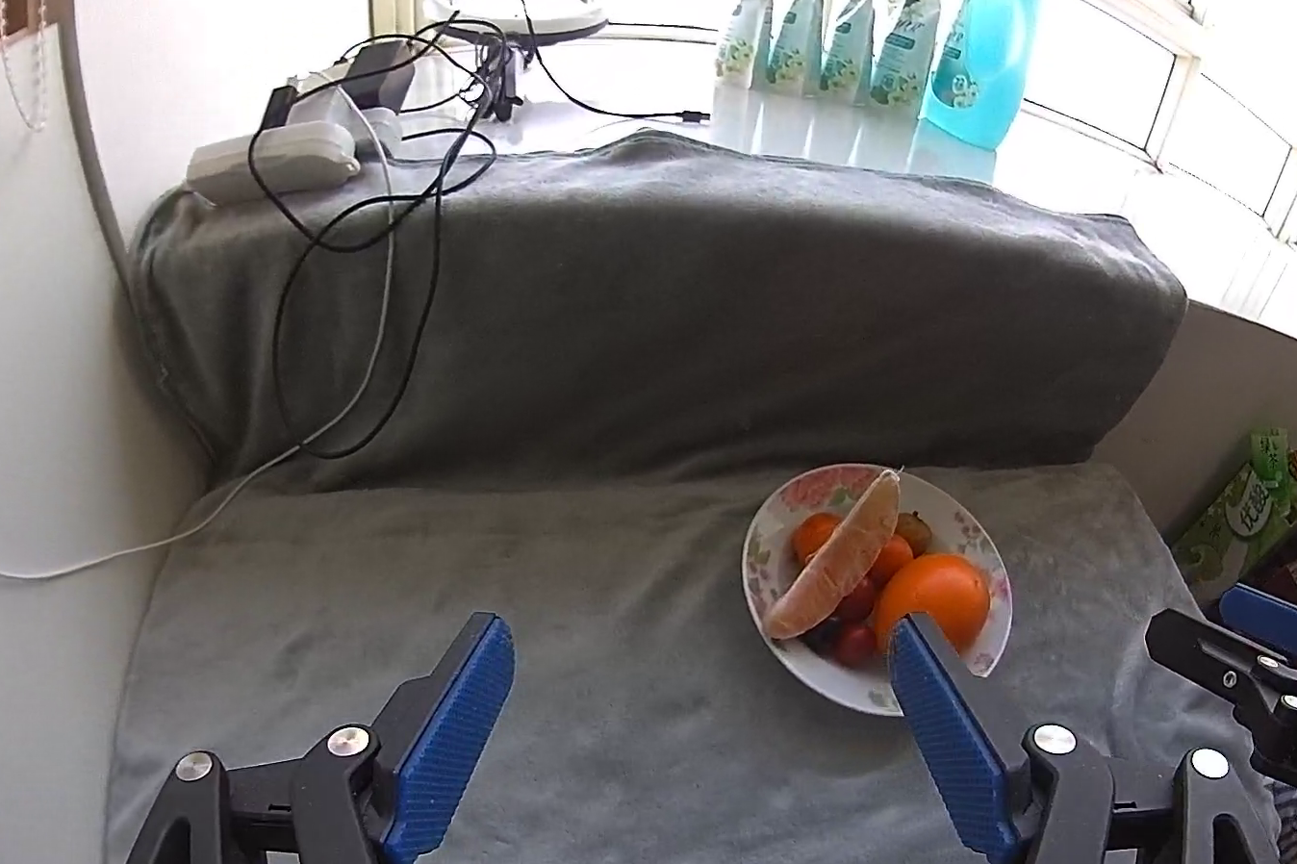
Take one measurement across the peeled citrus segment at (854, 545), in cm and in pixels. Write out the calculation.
Physical size: about 10.4 cm
Edge pixels: (779, 639), (899, 491)
Apparent size = sqrt((899 - 779)^2 + (639 - 491)^2) = 191 px
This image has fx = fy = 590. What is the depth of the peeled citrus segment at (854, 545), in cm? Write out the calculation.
Depth = focal length * physical size / apparent size = 590 * 10.4 / 191 = 32.1 cm
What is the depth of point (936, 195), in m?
0.36
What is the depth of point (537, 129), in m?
0.39
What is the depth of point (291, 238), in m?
0.27
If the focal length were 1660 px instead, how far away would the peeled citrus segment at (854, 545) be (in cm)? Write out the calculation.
Depth = focal length * physical size / apparent size = 1660 * 10.4 / 191 = 90.4 cm
